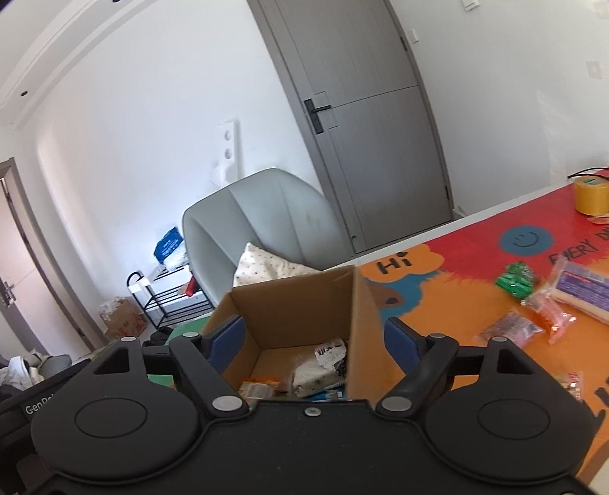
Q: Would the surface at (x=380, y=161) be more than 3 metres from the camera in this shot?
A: No.
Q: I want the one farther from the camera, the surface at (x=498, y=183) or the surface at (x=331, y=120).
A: The surface at (x=331, y=120).
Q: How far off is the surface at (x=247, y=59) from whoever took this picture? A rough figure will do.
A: 1.5 metres.
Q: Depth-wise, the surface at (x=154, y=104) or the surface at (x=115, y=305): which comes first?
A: The surface at (x=154, y=104).
